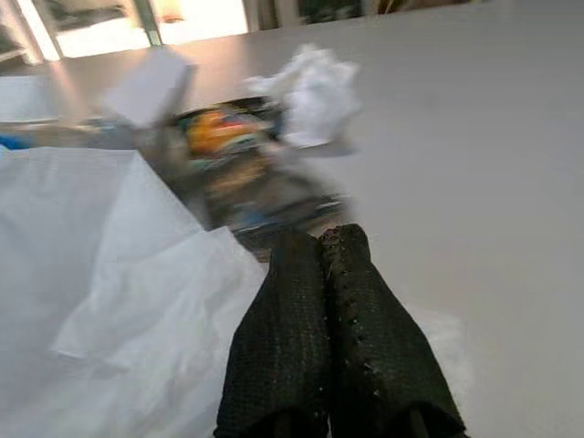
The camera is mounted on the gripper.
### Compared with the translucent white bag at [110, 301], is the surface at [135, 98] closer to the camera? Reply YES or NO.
NO

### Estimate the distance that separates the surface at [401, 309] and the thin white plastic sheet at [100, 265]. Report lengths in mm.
Estimated: 92 mm.

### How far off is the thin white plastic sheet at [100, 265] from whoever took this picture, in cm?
Roughly 11.3 cm.

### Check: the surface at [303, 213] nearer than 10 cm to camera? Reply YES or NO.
NO

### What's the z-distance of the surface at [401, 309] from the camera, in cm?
I'd estimate 6.6 cm.

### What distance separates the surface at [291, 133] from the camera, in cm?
Roughly 21.2 cm from the viewpoint.

